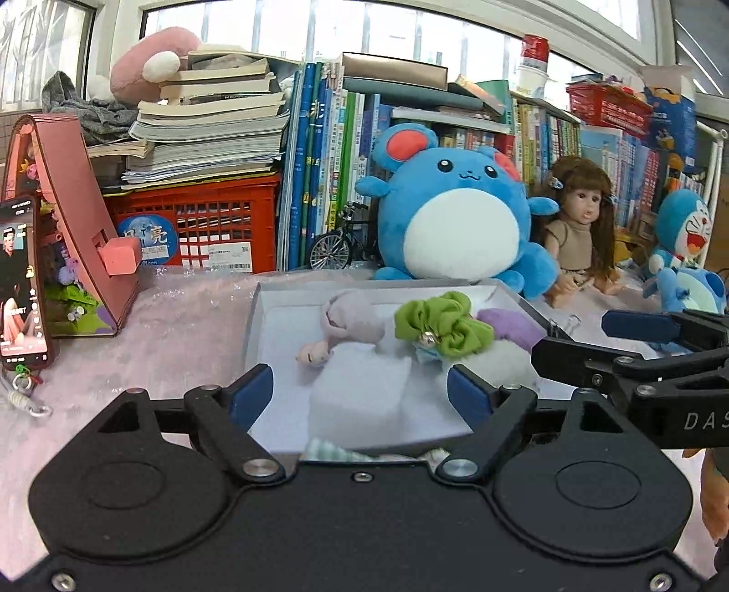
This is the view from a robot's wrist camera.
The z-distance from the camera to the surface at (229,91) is 357 millimeters.
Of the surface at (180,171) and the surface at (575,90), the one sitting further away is the surface at (575,90).
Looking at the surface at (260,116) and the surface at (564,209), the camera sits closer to the surface at (260,116).
